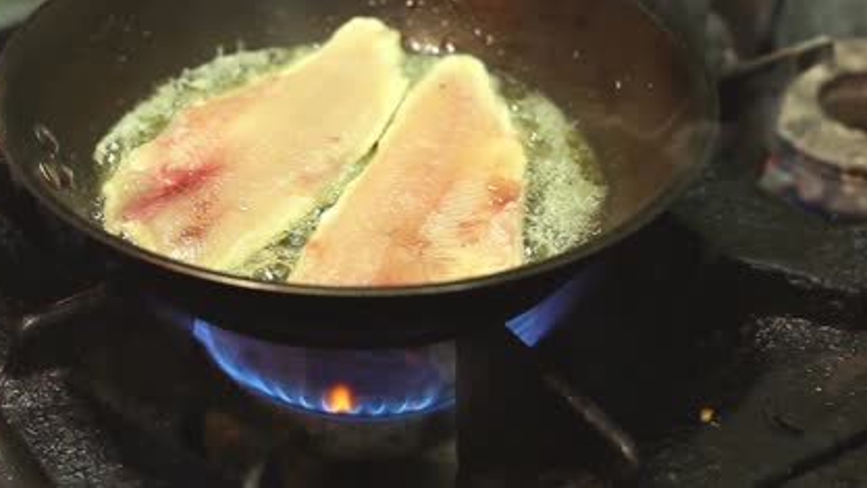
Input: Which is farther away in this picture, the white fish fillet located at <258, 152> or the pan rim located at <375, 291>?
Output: The white fish fillet
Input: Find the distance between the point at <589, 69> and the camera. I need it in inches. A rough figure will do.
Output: Approx. 33 inches
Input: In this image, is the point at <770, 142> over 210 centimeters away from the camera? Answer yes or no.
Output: No
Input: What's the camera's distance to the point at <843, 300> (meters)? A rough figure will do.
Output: Approx. 0.77 meters
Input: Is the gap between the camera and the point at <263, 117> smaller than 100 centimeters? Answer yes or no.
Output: Yes
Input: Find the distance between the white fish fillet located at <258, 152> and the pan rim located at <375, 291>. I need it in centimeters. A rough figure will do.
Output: Approx. 17 centimeters
